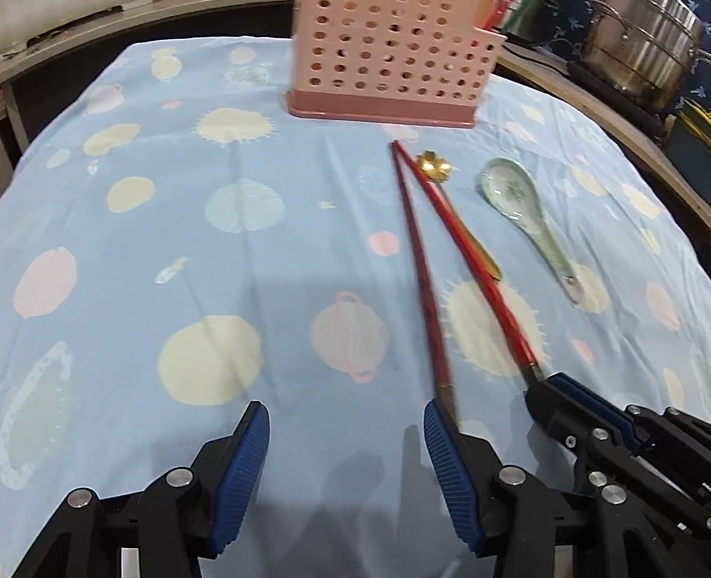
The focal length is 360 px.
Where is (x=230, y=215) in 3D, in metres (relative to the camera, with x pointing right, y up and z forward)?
(-0.071, 0.043, 0.197)

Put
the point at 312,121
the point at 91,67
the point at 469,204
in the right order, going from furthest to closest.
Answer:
the point at 91,67 > the point at 312,121 > the point at 469,204

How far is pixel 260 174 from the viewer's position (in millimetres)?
223

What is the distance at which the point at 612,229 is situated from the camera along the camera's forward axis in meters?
0.26

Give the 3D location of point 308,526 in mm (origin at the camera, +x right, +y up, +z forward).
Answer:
(-16, -84, 108)

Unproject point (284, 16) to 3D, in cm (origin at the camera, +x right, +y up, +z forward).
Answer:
(-16.0, 64.8, 66.4)

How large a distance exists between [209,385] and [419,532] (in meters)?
0.10

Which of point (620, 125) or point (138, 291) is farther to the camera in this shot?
point (620, 125)

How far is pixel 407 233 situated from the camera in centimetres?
21.0

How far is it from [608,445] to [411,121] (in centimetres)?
29.4

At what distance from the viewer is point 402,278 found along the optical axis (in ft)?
0.62

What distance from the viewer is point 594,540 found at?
0.05m

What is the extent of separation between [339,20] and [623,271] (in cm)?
29.8

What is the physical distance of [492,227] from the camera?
23.3 centimetres

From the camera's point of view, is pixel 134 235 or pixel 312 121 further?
pixel 312 121

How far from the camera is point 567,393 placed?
0.456 ft

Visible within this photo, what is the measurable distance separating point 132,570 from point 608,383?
0.25 meters

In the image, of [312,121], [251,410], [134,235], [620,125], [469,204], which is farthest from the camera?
[620,125]

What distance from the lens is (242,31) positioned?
653 mm

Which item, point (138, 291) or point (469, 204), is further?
point (469, 204)

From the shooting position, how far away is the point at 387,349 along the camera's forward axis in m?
0.16

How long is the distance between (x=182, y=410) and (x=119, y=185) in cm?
16.5

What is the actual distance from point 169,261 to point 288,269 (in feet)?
0.21
